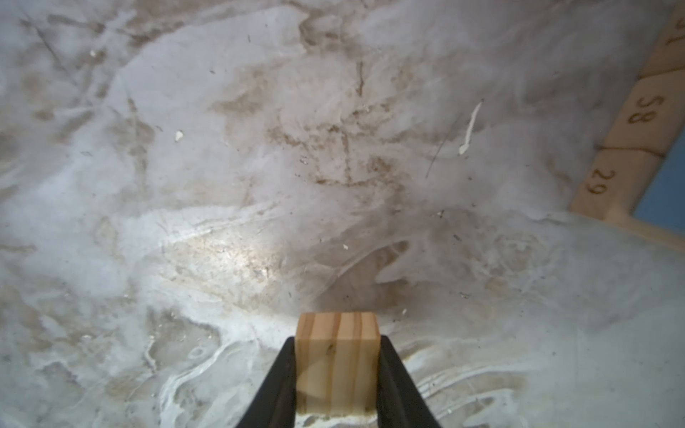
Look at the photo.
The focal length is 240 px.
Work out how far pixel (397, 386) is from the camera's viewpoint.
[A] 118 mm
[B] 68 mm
B
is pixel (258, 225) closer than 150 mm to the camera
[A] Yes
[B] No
A
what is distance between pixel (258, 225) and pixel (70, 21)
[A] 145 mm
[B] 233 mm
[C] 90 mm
C
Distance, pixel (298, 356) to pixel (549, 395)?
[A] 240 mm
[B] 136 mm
B
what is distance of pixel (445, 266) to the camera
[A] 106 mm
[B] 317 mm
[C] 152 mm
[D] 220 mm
A
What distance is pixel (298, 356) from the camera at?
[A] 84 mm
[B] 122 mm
A
